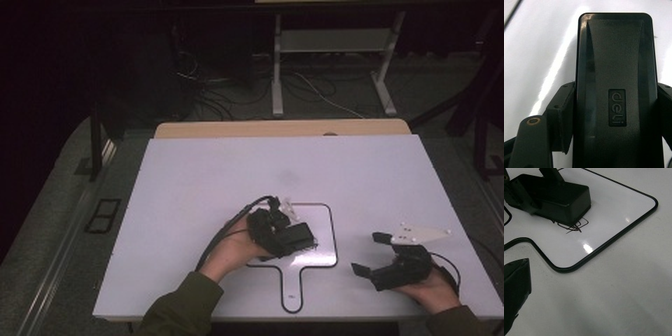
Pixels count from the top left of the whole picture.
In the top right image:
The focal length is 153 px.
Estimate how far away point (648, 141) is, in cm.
7.6
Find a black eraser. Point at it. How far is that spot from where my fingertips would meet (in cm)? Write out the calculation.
Where the fingertips would meet: pixel (614, 94), depth ≈ 11.4 cm
Black eraser: pixel (615, 91), depth ≈ 8.0 cm
Forward = object depth − fingertip depth = 8.0 − 11.4 = -3.4 cm
Right of the fingertips ≈ -0.2 cm
Down from the fingertips ≈ -0.4 cm
Straight-line distance = √(forward² + right² + down²) = √((-3.4)² + (-0.2)² + (-0.4)²) = 3.4 cm
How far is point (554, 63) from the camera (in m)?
0.124
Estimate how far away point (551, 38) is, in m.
0.129
